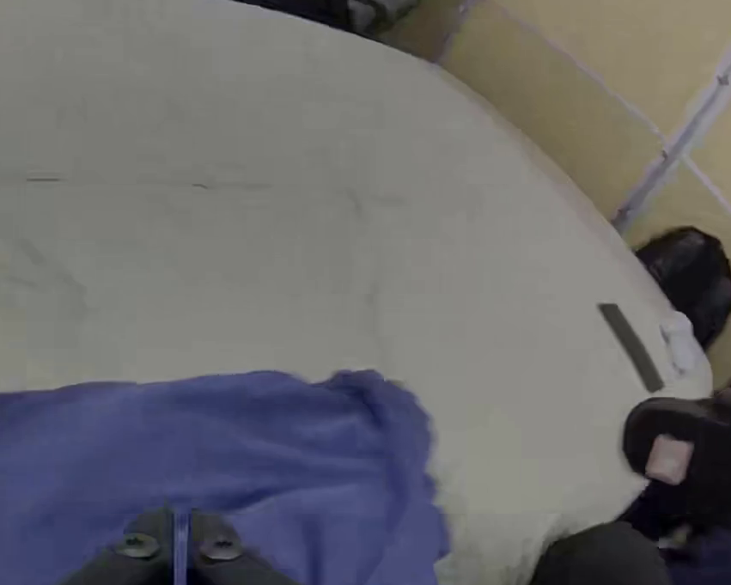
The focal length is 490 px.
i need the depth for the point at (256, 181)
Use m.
0.498

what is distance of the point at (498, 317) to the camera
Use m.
0.567

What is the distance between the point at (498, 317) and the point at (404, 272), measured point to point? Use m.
0.132

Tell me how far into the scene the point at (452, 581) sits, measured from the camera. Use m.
0.319

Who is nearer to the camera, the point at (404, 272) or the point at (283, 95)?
point at (404, 272)

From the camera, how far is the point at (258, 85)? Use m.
0.678

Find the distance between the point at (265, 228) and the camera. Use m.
0.454

